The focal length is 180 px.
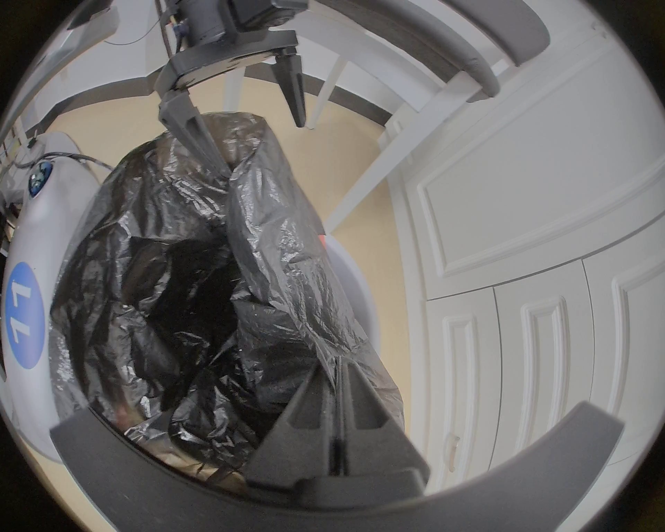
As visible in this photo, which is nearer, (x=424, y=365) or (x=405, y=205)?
(x=424, y=365)

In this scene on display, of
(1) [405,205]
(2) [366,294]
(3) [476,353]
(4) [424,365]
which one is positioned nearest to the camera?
(2) [366,294]

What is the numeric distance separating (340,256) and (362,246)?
0.352 metres

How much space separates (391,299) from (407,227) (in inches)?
9.44

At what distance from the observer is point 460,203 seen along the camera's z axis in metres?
0.374

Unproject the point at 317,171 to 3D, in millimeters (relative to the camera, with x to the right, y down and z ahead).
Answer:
(-47, -306, 529)

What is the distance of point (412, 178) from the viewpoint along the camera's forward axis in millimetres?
535

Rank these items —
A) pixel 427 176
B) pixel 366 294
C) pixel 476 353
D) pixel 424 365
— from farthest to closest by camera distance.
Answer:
pixel 427 176, pixel 424 365, pixel 476 353, pixel 366 294

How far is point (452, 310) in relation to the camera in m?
0.371

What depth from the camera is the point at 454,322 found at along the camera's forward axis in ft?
1.182

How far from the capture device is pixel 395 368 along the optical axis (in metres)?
0.439

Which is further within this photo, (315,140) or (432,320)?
(315,140)

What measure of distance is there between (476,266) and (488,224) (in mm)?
96

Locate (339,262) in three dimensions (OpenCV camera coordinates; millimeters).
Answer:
(8, -5, 179)

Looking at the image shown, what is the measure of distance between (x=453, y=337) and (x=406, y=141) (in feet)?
1.358

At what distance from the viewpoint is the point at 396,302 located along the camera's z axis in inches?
20.04

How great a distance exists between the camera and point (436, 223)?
1.446 ft

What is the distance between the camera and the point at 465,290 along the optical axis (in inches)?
13.70

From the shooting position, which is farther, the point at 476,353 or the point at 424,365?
the point at 424,365

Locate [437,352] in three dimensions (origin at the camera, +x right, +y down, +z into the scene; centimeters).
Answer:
(26.6, 21.4, 38.6)

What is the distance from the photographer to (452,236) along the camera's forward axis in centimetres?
39.5

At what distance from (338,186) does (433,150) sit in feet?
1.079

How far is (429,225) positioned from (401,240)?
0.117 meters
